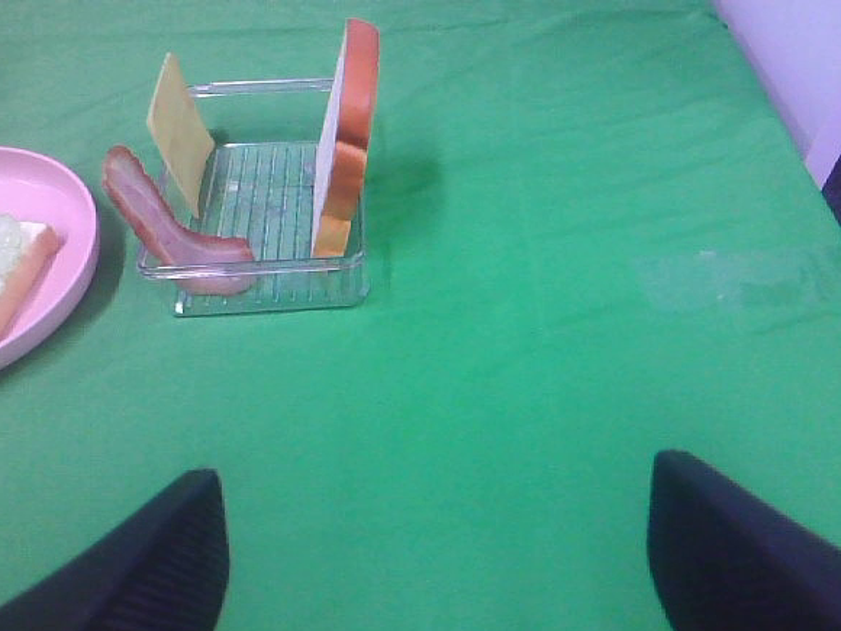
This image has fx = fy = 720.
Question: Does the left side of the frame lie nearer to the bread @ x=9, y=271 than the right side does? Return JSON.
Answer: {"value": "yes"}

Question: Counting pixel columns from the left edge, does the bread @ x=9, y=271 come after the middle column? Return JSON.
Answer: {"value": "no"}

